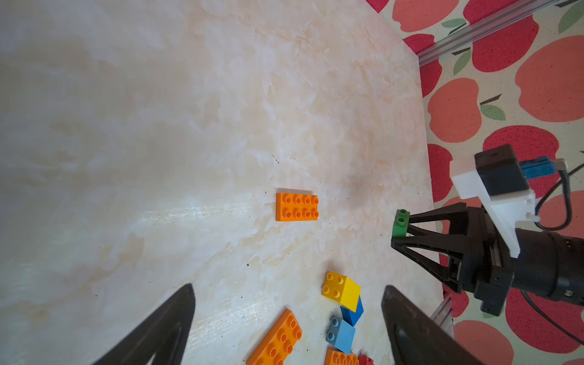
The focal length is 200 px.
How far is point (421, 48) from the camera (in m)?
0.677
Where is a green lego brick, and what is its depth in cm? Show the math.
Position in the image: (402, 214)
Edge pixels: (398, 236), (404, 209)
Size in pixels = √((404 − 398)² + (236 − 209)²) = 28 px
Real size ≈ 3.4 cm
Distance from the camera = focal length × real size ÷ size in pixels = 200 × 3.4 ÷ 28 = 24.3 cm
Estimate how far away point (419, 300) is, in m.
0.490
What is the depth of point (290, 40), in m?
0.291
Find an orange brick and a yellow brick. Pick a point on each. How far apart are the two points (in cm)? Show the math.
Orange brick: at (297, 207), depth ≈ 25.7 cm
Yellow brick: at (341, 290), depth ≈ 26.5 cm
Gap across the image ≈ 11.8 cm
Depth gap = 26.5 − 25.7 = 0.8 cm
Total distance = √(gap across the image² + depth gap²) = √(11.8² + 0.8²) = 11.8 cm
